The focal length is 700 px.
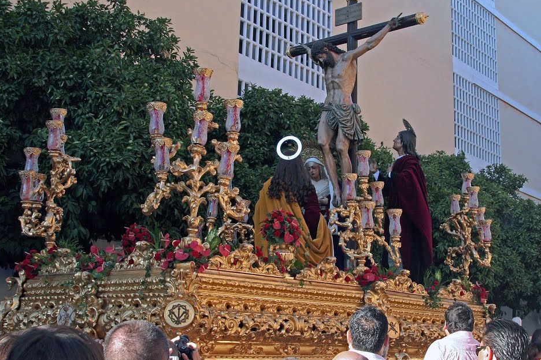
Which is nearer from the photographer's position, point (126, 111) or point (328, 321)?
point (328, 321)

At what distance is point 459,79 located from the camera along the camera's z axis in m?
20.1

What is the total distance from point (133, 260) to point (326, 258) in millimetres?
1821

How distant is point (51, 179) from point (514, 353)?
4322mm

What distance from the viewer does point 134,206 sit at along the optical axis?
27.8ft

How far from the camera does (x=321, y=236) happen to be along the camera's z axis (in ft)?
22.3

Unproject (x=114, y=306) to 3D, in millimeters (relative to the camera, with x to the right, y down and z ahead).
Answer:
(-1146, 933, 5146)

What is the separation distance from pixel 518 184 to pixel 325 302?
12996mm

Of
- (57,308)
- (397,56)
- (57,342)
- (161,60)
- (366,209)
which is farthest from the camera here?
(397,56)

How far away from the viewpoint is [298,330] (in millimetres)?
5595

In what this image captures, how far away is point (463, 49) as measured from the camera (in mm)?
20399

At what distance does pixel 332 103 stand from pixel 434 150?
1122 centimetres

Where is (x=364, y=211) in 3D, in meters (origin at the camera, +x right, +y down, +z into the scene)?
(0.91, 0.31, 6.82)

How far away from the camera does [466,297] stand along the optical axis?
7.71 m

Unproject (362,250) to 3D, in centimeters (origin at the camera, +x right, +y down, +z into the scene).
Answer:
(89, 68, 675)

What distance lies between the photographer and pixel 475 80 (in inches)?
808

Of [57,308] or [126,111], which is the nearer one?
[57,308]

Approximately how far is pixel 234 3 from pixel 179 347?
11520 millimetres

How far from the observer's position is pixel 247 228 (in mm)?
6690

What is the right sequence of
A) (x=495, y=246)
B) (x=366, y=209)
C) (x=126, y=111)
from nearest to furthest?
(x=366, y=209) → (x=126, y=111) → (x=495, y=246)

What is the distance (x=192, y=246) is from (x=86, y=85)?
4.66 meters

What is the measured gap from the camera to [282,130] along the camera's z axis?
11251 mm
